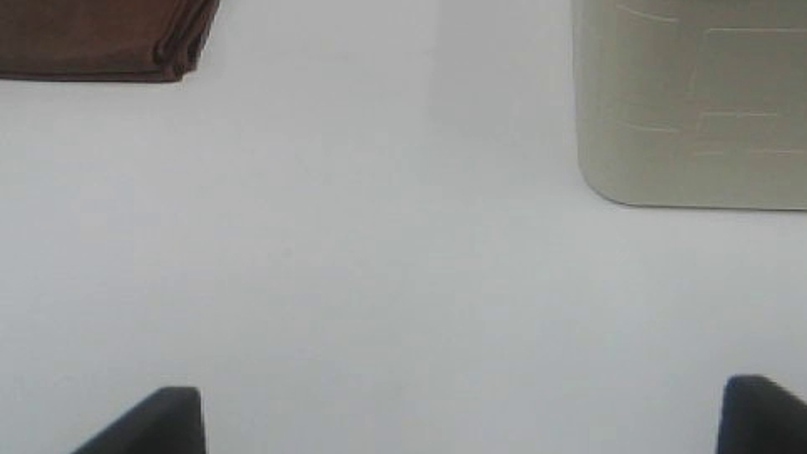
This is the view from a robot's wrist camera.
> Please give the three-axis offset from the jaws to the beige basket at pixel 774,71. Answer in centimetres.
14.5 centimetres to the right, then 0.3 centimetres up, then 26.5 centimetres forward.
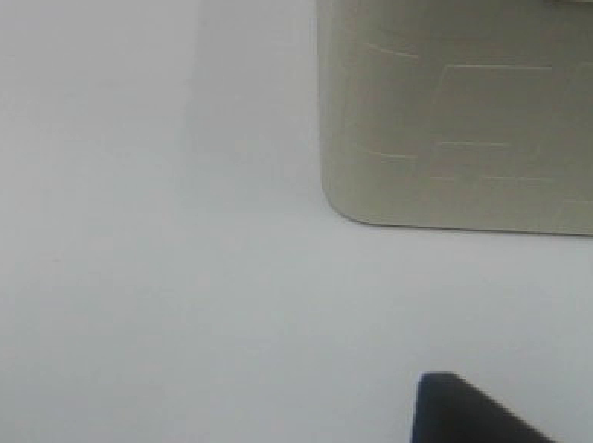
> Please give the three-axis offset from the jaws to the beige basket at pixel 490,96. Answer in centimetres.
15.0 centimetres to the right, then 0.4 centimetres up, then 26.0 centimetres forward.
